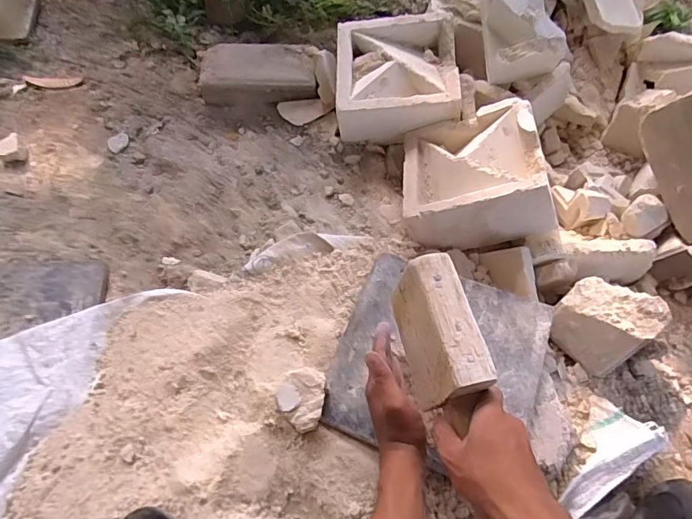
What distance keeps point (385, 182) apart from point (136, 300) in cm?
43.6

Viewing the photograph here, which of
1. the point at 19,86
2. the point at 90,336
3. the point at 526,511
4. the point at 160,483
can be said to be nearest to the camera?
the point at 526,511

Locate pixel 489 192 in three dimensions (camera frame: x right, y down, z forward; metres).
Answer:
(0.195, -0.091, 0.661)

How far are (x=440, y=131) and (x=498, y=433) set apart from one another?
1.680ft

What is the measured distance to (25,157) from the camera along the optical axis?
86.0 centimetres

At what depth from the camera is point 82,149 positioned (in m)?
0.87

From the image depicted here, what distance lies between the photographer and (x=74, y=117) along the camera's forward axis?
0.91 meters

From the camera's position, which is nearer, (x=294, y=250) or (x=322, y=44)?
(x=294, y=250)

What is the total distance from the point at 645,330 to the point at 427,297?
1.037 feet

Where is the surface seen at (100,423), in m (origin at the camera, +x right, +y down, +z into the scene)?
(-0.308, 0.205, 0.605)

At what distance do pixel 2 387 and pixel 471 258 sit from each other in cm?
66.8

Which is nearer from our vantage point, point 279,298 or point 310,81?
point 279,298

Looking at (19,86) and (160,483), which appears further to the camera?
(19,86)

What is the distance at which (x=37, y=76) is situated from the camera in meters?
0.97

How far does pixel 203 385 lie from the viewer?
0.60 m

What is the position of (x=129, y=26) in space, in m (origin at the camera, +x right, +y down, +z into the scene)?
(-0.461, -0.497, 1.027)

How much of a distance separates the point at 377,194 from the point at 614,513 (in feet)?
1.76

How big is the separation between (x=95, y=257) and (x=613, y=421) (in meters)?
0.77

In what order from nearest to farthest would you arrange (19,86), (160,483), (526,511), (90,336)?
(526,511) → (160,483) → (90,336) → (19,86)

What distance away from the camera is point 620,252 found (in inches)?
26.35

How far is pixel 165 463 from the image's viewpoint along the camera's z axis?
556 mm

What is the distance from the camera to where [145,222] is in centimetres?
79.3

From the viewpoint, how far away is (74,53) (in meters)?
1.00
